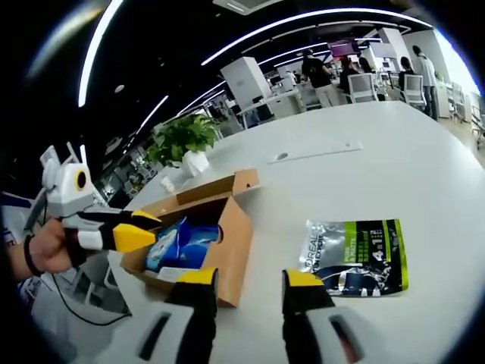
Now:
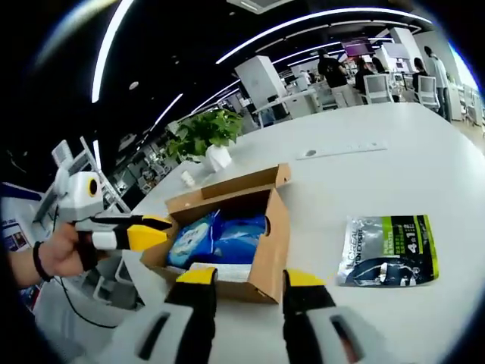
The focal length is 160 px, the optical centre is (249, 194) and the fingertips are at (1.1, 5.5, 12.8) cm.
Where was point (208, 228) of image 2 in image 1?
[175, 235]
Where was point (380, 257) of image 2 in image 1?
[340, 265]
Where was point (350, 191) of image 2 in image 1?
[316, 195]
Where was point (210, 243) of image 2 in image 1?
[176, 249]
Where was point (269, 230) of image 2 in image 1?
[222, 237]
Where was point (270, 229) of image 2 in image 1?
[223, 237]
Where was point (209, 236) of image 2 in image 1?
[176, 243]
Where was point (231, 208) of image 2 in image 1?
[197, 215]
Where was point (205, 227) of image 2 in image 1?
[174, 233]
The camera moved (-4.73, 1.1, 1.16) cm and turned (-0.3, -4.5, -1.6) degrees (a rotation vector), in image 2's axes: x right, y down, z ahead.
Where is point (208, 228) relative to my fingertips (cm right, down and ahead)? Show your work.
In image 1: (175, 235)
Lens distortion: too large to triangulate
Estimated depth ≈ 28.8 cm
Right of the camera ≈ -7.7 cm
Down from the camera ≈ 6.3 cm
Offset = (right, down, depth) − fingertips = (-7.7, 6.3, 28.8) − (1.1, 5.5, 12.8) = (-8.8, 0.8, 16.0) cm
Between the fingers? no
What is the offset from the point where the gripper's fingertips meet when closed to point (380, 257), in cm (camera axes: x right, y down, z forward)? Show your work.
In image 1: (340, 265)
Lens distortion: too large to triangulate
Estimated depth ≈ 14.9 cm
Right of the camera ≈ 17.7 cm
Down from the camera ≈ 8.4 cm
Offset = (right, down, depth) − fingertips = (17.7, 8.4, 14.9) − (1.1, 5.5, 12.8) = (16.6, 2.9, 2.1) cm
Between the fingers? no
